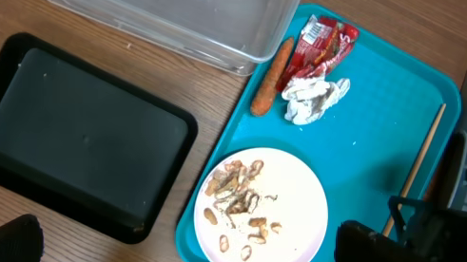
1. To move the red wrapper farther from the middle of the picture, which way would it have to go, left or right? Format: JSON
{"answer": "right"}
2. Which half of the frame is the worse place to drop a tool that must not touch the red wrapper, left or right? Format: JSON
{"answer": "right"}
